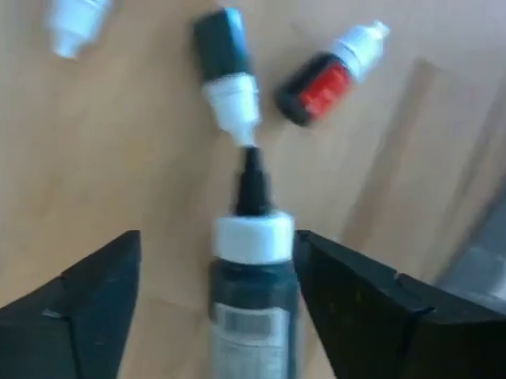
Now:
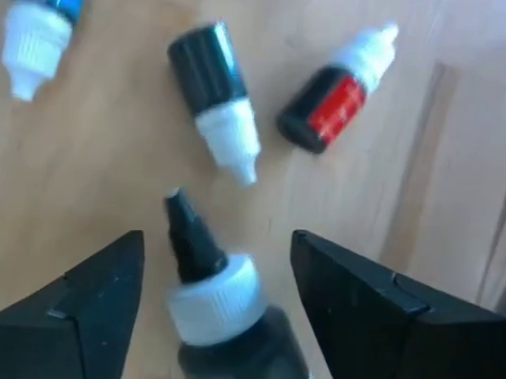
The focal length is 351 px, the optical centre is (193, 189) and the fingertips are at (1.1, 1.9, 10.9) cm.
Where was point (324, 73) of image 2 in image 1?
[319, 58]
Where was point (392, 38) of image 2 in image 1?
[381, 35]
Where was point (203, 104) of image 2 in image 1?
[212, 76]
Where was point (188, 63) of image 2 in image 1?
[203, 40]
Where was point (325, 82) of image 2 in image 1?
[318, 66]
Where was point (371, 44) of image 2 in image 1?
[362, 38]
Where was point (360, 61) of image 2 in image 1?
[350, 51]
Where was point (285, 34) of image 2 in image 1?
[292, 20]
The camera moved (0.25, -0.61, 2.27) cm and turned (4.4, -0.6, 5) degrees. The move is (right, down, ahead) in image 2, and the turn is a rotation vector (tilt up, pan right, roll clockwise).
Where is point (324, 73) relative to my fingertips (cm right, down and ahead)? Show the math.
Same point in image 1: (319, 58)
Lens distortion: small
With the camera's turn undone = (319, 58) rotated by (-4.4, 0.6, -5) degrees = (309, 77)
Parallax in x = 309 - 324 = -15 px
Pixels from centre = 309 - 193 = 116 px
Depth = (focal length × move right - pixels from centre × move ahead) / parallax = (351 × 0.25 - 116 × 2.27) / (-15) = (87.75 - 263.32) / (-15) = -175.57 / (-15) = 11.7 cm
Right of the camera = (x - centre x) × depth / focal length = (324 - 193) × 11.7 / 351 = 4.4 cm
Down from the camera = (y - centre y) × depth / focal length = (73 - 189) × 11.7 / 351 = -3.9 cm
Offset = (right, down, depth) - fingertips = (4.4, -3.9, 11.7) - (1.1, 1.9, 10.9) = (3.3, -5.8, 0.8) cm
Would closing now pinch that exact spot? no
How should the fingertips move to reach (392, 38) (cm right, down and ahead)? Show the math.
Same point in image 1: (381, 35)
Lens distortion: small
With the camera's turn undone = (381, 35) rotated by (-4.4, 0.6, -5) degrees = (367, 50)
Parallax in x = 367 - 392 = -25 px
Pixels from centre = 367 - 193 = 174 px
Depth = (focal length × move right - pixels from centre × move ahead) / parallax = (351 × 0.25 - 174 × 2.27) / (-25) = (87.75 - 394.98) / (-25) = -307.23 / (-25) = 12.3 cm
Right of the camera ≈ 7.1 cm
Down from the camera ≈ -5.4 cm
Offset = (right, down, depth) - fingertips = (7.1, -5.4, 12.3) - (1.1, 1.9, 10.9) = (6.0, -7.3, 1.4) cm
Would closing now pinch that exact spot? no
